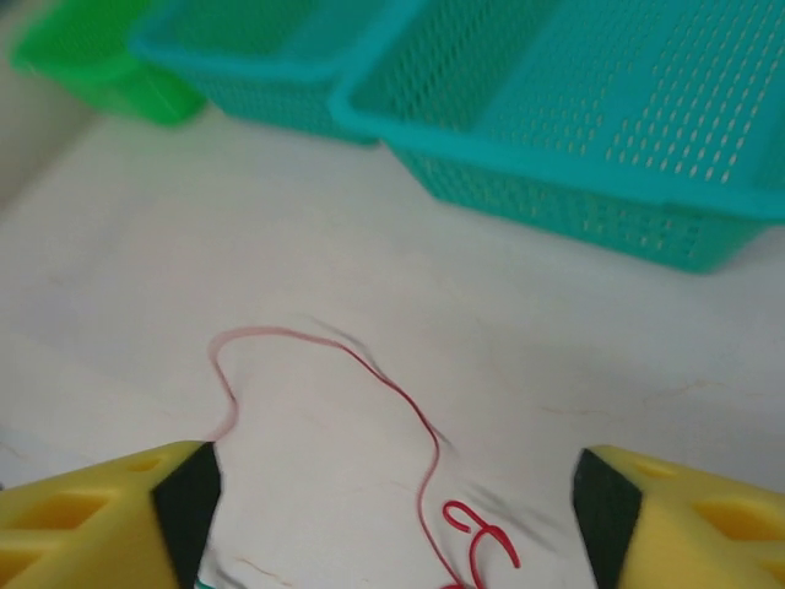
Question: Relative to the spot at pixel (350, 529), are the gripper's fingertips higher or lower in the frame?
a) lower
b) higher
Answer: b

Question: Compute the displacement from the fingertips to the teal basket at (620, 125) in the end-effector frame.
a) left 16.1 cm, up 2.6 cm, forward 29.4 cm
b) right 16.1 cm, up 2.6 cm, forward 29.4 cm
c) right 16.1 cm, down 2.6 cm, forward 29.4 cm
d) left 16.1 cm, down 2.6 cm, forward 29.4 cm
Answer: b

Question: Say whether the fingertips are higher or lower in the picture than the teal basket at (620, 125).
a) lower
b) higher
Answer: a

